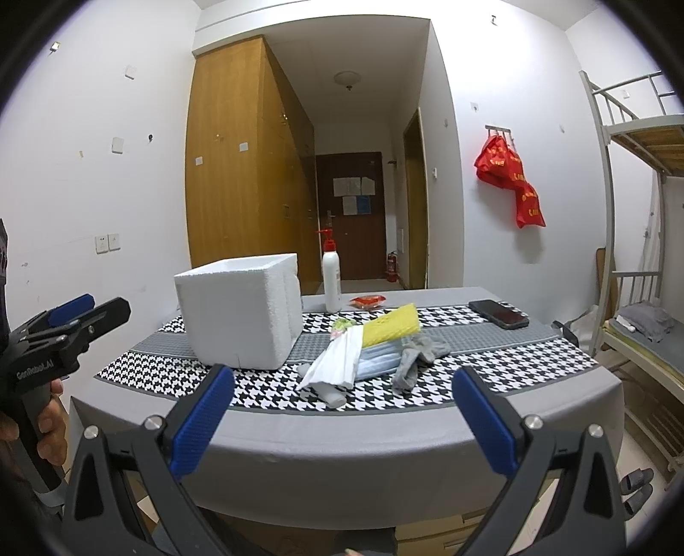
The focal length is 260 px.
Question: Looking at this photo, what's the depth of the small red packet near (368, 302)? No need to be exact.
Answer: Roughly 0.64 metres.

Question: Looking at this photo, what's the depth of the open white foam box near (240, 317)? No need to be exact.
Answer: Roughly 0.37 metres.

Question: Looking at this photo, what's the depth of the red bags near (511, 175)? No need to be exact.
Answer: Roughly 1.20 metres.

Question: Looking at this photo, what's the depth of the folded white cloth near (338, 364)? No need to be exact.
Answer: Roughly 0.34 metres.

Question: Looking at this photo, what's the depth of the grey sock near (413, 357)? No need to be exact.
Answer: Roughly 0.33 metres.

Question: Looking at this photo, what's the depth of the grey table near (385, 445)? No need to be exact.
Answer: Roughly 0.23 metres.

